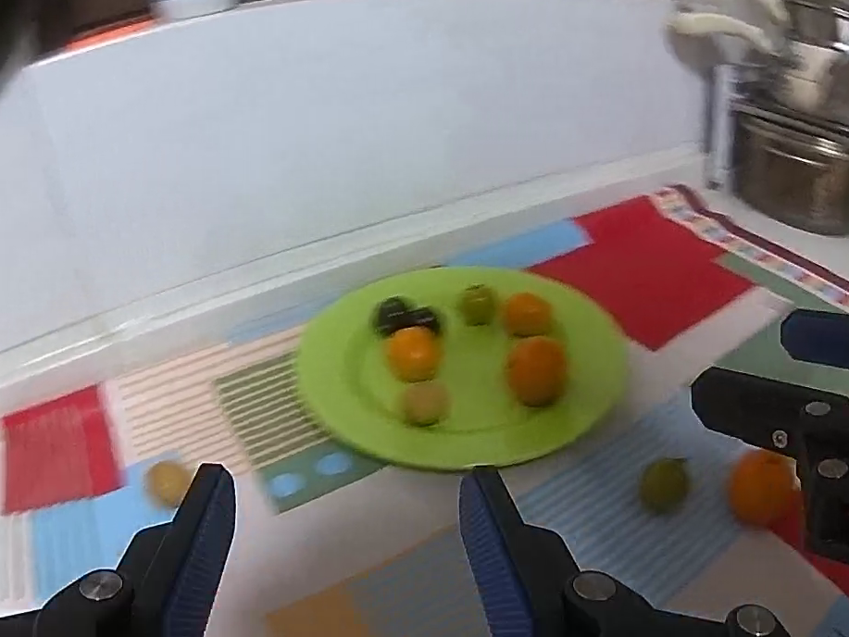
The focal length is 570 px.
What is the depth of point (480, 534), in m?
0.099
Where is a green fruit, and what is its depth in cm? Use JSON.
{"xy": [665, 484], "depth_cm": 24.5}
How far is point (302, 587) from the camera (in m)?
0.253
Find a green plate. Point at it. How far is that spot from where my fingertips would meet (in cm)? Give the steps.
Where the fingertips would meet: at (345, 482), depth ≈ 13.1 cm
Green plate: at (345, 384), depth ≈ 36.1 cm
Forward = object depth - fingertip depth = 36.1 - 13.1 = 23.0 cm
Right of the fingertips ≈ 0.0 cm
Down from the fingertips ≈ -0.2 cm
Distance = √(forward² + right² + down²) = √(23.0² + 0.0² + (-0.2)²) = 23.0 cm
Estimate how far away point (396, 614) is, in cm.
23.4
